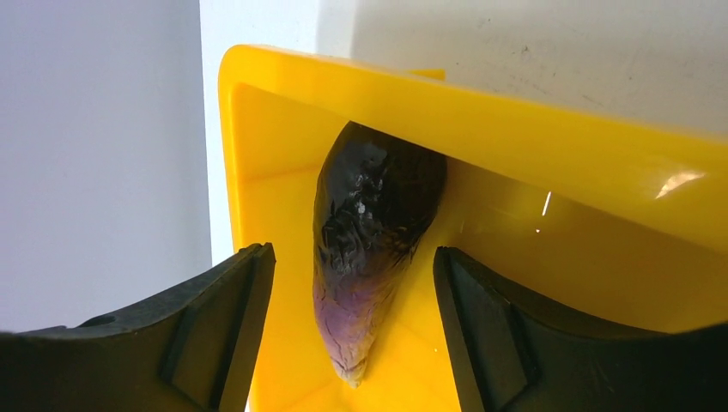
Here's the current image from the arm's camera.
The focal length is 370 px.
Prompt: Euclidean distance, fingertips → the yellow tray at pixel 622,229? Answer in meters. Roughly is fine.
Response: 0.09 meters

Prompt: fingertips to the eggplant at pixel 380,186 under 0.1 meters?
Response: yes

